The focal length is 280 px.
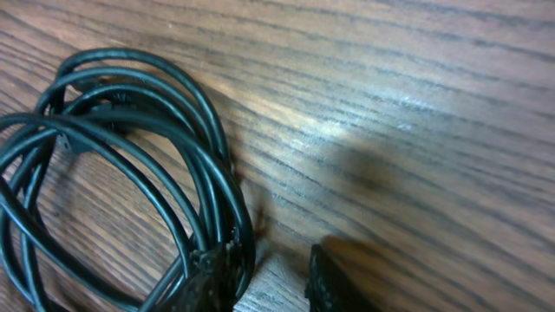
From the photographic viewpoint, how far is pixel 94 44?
144 millimetres

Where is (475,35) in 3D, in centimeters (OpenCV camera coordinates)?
(7.0, -4.1, 9.7)

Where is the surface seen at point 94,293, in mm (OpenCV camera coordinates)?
(-89, 68, 136)

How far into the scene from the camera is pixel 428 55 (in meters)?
0.101

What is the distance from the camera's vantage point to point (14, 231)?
15.2 centimetres

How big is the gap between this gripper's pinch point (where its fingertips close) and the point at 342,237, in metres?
0.028

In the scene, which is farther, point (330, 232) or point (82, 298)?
point (82, 298)

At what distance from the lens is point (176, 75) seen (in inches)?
4.61

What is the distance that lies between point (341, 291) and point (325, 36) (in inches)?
3.60

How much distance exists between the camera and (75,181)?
14.3 centimetres

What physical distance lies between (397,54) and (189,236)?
0.365ft

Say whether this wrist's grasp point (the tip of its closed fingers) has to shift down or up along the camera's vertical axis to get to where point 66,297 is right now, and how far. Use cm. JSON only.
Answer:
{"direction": "down", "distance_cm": 3.8}

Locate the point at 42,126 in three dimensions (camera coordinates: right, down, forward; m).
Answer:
(-0.094, -0.011, 0.113)

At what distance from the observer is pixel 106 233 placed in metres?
0.136

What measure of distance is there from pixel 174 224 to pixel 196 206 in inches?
0.68

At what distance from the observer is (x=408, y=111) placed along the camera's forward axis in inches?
4.00

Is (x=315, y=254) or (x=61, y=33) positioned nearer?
(x=315, y=254)

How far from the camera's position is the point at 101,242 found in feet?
0.448

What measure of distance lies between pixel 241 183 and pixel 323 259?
0.051m

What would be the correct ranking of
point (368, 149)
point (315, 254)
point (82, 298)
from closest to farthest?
point (315, 254), point (368, 149), point (82, 298)

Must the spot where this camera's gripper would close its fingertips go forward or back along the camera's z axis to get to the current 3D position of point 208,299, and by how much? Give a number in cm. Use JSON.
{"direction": "back", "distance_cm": 3.6}

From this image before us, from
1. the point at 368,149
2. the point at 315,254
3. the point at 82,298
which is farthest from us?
the point at 82,298

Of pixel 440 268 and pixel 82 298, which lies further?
pixel 82 298

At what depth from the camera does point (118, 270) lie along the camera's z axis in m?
0.133

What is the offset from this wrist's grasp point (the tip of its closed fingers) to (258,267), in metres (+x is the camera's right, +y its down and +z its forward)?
(-0.006, 0.011, 0.019)

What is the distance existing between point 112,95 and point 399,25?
12.3cm
